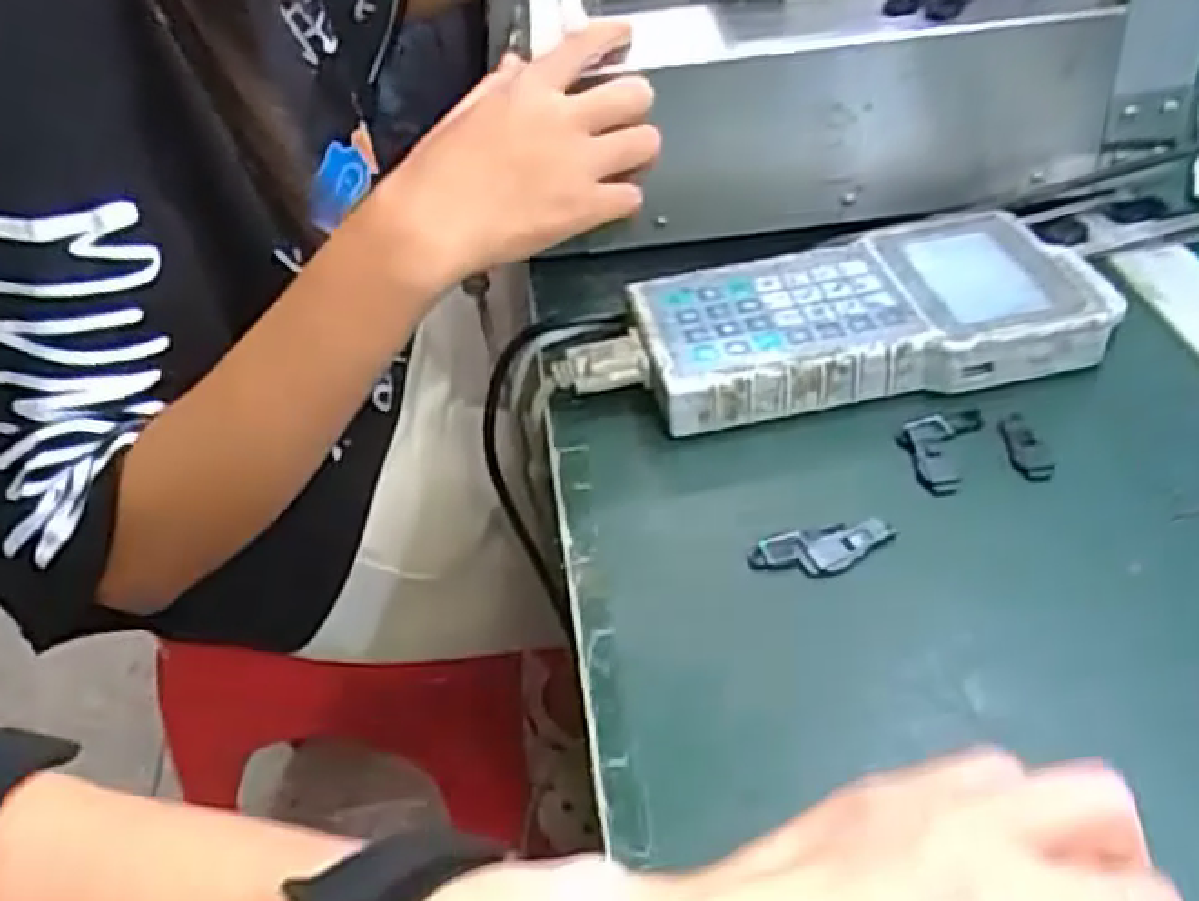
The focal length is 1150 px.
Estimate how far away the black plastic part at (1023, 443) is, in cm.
48.7
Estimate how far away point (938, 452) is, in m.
0.492
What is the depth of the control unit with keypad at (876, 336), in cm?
55.2
